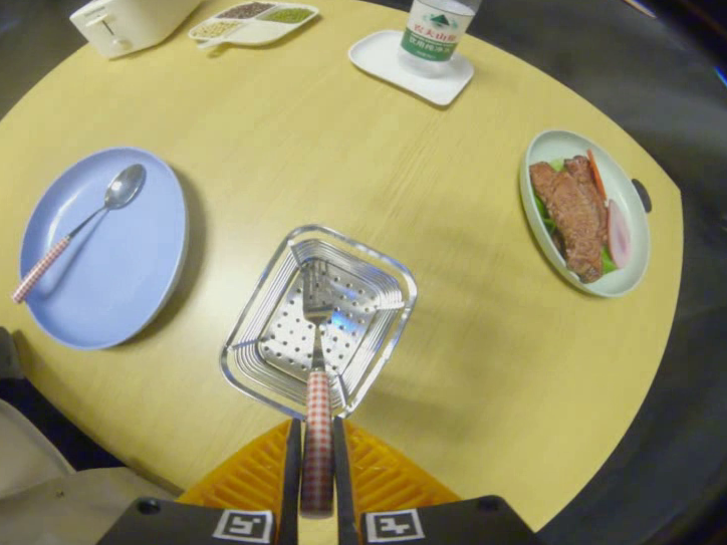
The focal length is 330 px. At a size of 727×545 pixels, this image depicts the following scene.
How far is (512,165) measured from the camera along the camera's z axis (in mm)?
315

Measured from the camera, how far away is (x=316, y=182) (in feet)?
0.94

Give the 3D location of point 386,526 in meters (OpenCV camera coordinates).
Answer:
(0.008, 0.070, 0.056)

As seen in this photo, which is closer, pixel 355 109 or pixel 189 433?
pixel 189 433

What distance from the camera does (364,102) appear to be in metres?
0.31

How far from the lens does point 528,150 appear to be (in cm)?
28.3

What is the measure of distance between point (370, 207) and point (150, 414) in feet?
1.00

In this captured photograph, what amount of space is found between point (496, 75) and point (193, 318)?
49.5 centimetres

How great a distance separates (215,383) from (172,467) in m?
0.13

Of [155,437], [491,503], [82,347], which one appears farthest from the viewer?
[155,437]

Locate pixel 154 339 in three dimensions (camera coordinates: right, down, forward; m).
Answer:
(-0.186, 0.067, 0.246)

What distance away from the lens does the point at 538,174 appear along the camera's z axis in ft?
0.95

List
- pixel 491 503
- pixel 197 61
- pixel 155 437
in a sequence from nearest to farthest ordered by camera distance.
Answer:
pixel 491 503, pixel 155 437, pixel 197 61

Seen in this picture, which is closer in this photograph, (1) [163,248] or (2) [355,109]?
(1) [163,248]

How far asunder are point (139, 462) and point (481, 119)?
56.6cm

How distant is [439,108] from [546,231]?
0.612ft

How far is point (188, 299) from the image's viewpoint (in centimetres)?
25.6

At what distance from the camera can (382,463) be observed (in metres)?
0.10

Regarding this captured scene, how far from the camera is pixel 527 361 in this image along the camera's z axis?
0.28 meters

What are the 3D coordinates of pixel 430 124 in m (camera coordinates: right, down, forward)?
(0.074, -0.179, 0.311)

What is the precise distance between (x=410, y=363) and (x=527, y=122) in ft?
1.15

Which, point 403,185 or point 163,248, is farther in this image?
point 403,185

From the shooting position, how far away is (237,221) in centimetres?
27.2
